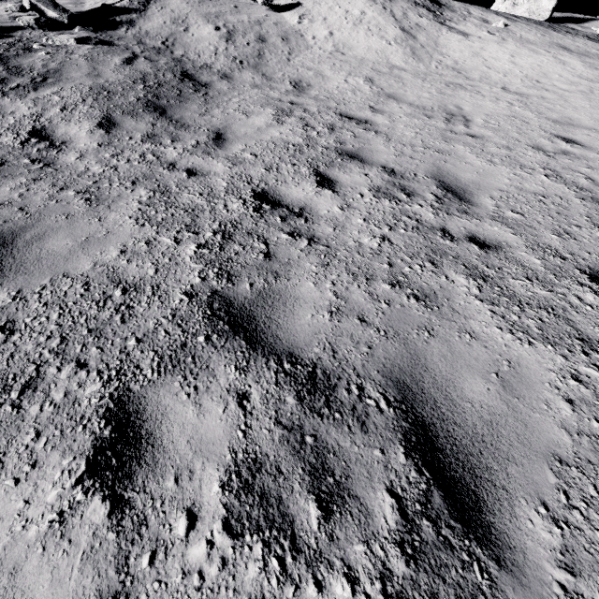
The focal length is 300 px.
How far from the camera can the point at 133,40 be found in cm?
862

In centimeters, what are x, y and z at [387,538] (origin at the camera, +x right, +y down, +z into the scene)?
(46, 125, 156)

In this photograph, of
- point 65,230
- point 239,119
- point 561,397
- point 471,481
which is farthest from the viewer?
point 239,119

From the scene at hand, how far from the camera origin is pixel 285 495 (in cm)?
166

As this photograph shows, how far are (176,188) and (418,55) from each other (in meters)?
11.3

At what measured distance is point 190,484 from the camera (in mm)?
1665

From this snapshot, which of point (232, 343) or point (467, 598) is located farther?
point (232, 343)

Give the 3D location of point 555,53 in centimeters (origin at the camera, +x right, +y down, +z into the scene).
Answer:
(962, -923, 1126)

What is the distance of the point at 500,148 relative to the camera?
5941mm

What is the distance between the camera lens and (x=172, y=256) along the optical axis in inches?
122

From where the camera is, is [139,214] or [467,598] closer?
[467,598]

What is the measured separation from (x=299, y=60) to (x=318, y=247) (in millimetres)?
9390

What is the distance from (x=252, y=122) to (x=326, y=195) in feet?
10.4

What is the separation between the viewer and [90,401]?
195cm

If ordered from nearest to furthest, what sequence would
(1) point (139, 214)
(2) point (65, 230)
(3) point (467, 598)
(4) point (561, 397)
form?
(3) point (467, 598)
(4) point (561, 397)
(2) point (65, 230)
(1) point (139, 214)

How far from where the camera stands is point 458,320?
2.76 metres

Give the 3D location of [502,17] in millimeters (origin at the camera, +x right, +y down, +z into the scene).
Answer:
(9578, -13338, 14156)

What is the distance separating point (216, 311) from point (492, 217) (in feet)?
12.7

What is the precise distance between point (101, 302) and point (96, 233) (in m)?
1.17

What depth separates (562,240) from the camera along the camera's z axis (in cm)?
379

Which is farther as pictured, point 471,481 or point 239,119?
point 239,119

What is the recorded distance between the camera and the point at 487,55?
10.9 m

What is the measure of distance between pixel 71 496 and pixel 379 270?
2.97 m
